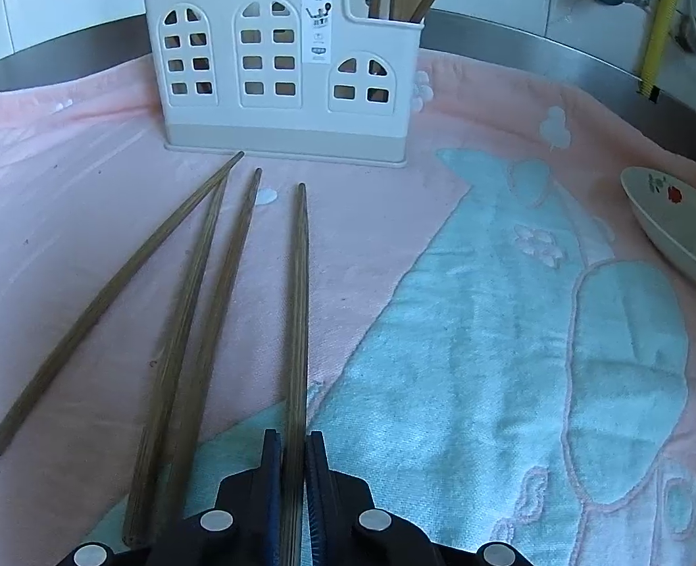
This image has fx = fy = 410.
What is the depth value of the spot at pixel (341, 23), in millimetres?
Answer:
about 218 mm
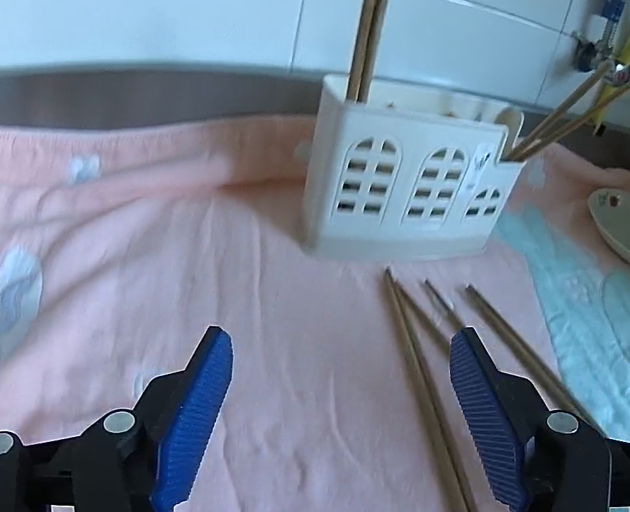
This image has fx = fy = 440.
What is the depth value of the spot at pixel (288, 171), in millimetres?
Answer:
about 446 mm
